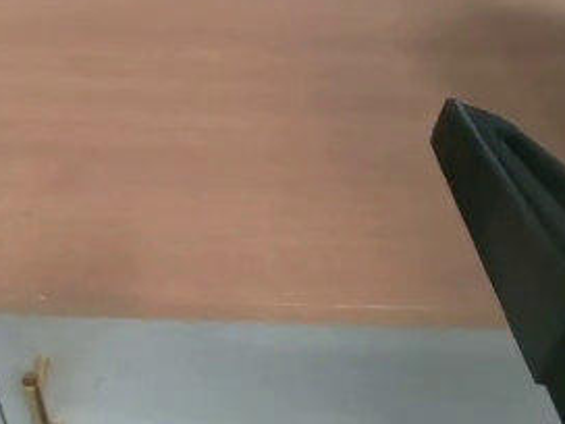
So how far away from us is pixel 316,256 in this picture? 40.9 centimetres.
Quick one: depth of pixel 239,82? 51.0 centimetres.
Of pixel 181,159 and pixel 379,102, which has the smaller depth? Pixel 181,159.
What is the distance between the camera and pixel 470,375? 45.6 centimetres.
What depth would a depth sensor at the camera report for pixel 187,177? 43.6 centimetres.
Tell me the distance between the camera and pixel 225,277. 39.0 centimetres.
